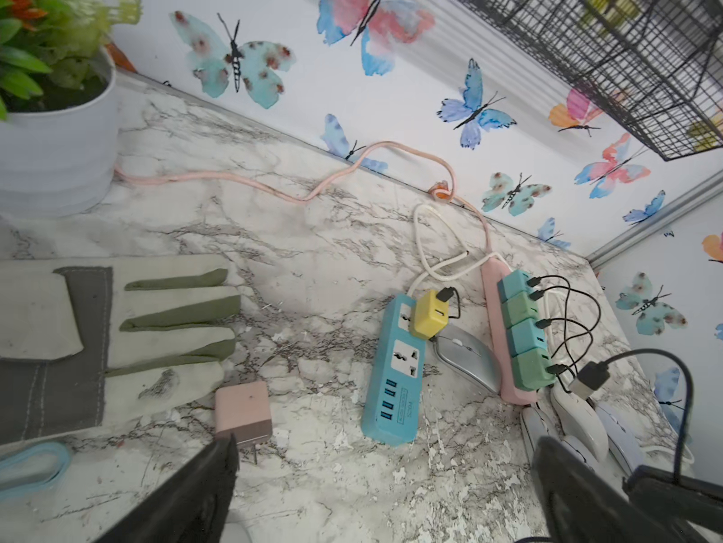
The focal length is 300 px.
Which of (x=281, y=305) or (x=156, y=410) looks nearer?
(x=156, y=410)

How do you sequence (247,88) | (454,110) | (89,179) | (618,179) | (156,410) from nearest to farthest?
(156,410) < (89,179) < (247,88) < (454,110) < (618,179)

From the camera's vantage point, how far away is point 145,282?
291 mm

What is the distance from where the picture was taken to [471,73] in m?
0.45

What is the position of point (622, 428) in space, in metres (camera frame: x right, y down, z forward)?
(0.408, 0.229, 0.445)

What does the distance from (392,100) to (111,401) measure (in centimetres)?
48.4

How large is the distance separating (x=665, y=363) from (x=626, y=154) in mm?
445

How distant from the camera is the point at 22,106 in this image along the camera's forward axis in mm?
223

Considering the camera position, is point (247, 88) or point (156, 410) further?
point (247, 88)

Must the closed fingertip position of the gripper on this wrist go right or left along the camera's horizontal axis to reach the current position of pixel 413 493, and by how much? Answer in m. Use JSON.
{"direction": "right", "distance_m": 0.047}

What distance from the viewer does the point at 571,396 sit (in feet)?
1.44

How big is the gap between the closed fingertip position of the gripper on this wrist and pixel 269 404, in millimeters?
225

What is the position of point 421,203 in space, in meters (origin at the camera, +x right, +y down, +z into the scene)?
(0.113, -0.117, 0.557)

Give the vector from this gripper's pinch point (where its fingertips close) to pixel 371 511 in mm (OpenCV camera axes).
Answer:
(4, 155, 183)

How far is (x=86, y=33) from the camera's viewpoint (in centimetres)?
23.4

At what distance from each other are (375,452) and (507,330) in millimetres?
258

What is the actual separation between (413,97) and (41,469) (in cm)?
55.1

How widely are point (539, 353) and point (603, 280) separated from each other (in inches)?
23.96

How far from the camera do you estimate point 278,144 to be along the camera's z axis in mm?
475

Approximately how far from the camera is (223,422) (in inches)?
9.63

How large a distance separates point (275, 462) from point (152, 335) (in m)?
0.15

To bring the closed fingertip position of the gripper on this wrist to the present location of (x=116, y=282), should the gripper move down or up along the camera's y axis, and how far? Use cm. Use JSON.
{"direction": "up", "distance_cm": 4.3}

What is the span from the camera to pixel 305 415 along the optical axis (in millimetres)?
296

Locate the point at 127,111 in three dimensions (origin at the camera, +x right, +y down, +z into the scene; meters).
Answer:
(-0.281, -0.180, 0.388)

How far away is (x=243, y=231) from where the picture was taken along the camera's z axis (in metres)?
0.37

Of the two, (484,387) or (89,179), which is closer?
(89,179)

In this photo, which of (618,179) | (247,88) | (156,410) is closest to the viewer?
(156,410)
